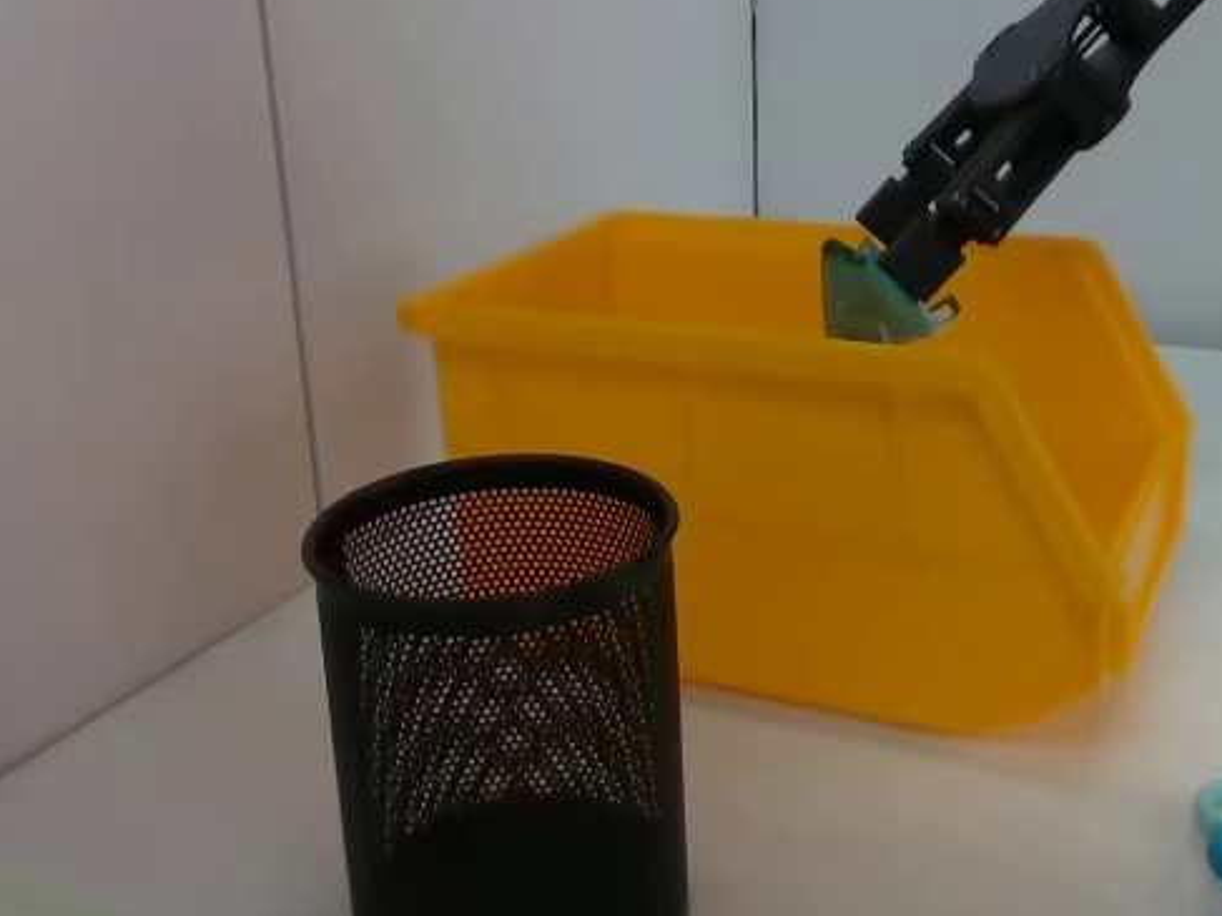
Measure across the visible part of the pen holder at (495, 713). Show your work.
True span ≈ 7.7 cm
Opposite edges: (331, 714), (679, 706)
Span in pixels = sqrt((679 - 331)^2 + (714 - 706)^2) = 348 px
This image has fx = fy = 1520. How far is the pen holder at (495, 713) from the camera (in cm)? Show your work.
Depth = focal length * true span / span in pixels = 1520 * 7.7 / 348 = 33.6 cm
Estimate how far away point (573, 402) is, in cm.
44.8
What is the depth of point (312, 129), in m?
0.517
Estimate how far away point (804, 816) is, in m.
0.405
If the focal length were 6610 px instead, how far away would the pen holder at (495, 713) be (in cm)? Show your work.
Depth = focal length * true span / span in pixels = 6610 * 7.7 / 348 = 146.3 cm
